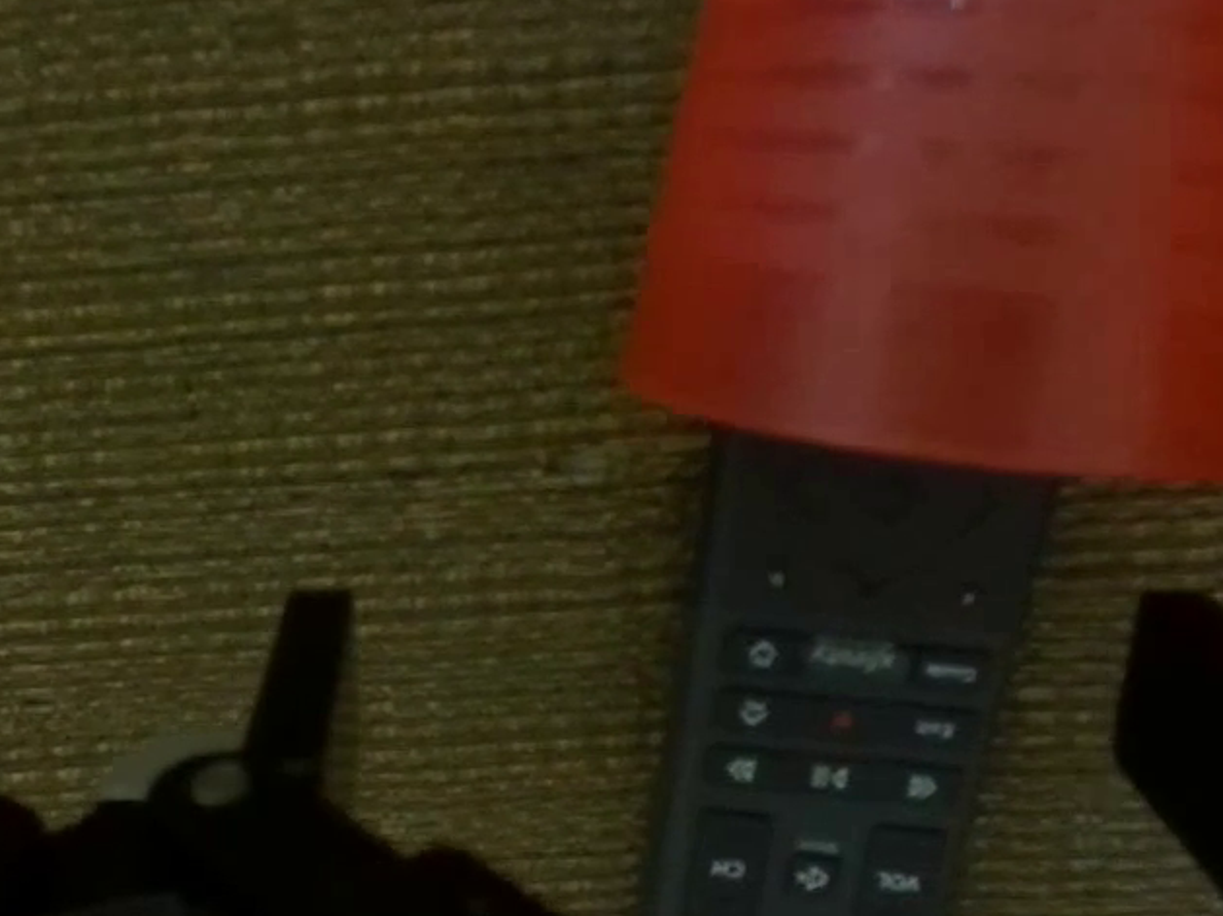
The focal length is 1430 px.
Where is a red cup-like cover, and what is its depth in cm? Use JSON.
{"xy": [986, 246], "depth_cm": 13.7}
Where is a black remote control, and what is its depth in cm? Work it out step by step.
Pixel: (866, 557)
Opposite edges: (681, 697), (985, 744)
Size in pixels = √((985 - 681)² + (744 - 697)²) = 308 px
True size ≈ 4.2 cm
Distance from the camera = focal length × true size / size in pixels = 1430 × 4.2 / 308 = 19.5 cm
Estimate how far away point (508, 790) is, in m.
0.221
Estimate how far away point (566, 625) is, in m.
0.213
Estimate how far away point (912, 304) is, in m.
0.139
